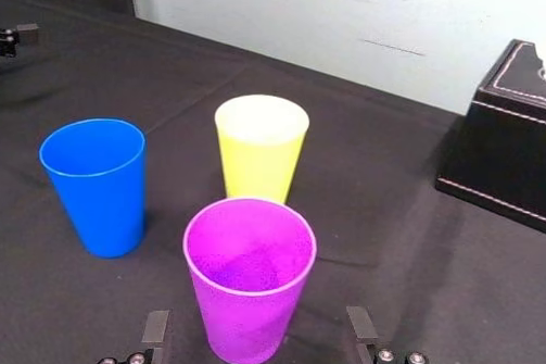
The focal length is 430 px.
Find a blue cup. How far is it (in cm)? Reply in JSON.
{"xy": [94, 185], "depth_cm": 24.7}
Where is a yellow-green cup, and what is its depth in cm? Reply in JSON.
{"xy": [262, 147], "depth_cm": 27.2}
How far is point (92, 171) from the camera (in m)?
0.31
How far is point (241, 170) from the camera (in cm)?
29.2
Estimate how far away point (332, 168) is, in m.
0.39
